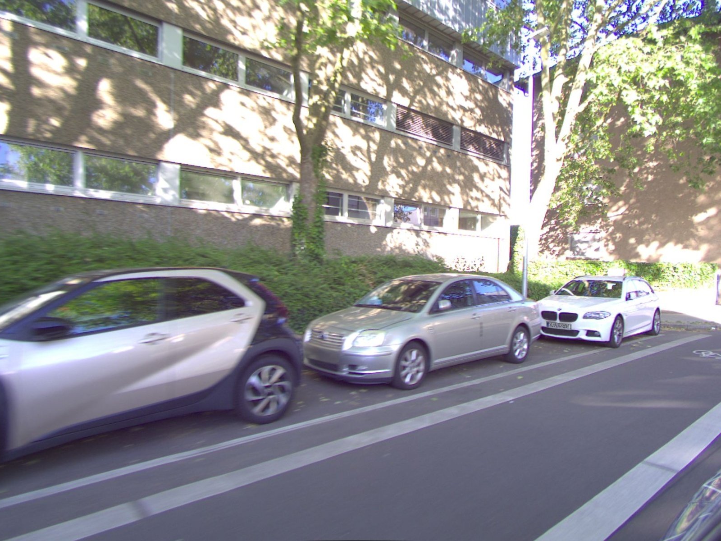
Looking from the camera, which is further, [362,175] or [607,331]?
[362,175]

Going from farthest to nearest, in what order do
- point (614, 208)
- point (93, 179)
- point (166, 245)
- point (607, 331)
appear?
point (614, 208), point (93, 179), point (166, 245), point (607, 331)

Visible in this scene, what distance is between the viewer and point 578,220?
26.0 meters

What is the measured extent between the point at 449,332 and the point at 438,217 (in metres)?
19.3

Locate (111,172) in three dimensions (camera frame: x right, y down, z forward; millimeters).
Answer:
(-8028, -3029, 14370)

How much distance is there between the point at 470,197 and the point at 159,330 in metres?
19.6

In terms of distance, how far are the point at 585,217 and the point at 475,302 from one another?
2221 cm

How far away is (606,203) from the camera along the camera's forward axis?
24.8 meters

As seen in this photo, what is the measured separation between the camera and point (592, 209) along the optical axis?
2539 centimetres

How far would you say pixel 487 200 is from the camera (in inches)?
885

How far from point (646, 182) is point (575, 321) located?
18281 mm

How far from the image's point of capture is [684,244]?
22067 millimetres

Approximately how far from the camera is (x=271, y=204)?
1643 cm

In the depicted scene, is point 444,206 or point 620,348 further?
point 444,206

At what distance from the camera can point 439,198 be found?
20.1m

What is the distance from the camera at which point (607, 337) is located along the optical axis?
9.02 metres

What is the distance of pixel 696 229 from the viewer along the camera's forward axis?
21674 millimetres

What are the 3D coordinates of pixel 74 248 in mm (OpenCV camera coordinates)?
(-4724, -347, 7355)

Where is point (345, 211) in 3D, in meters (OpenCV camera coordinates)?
(-0.68, -2.57, 20.18)

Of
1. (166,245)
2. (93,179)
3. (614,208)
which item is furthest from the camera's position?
(614,208)

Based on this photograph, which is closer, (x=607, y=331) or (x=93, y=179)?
(x=607, y=331)

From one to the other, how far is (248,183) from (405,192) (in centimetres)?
669

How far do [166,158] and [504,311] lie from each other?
1014 cm
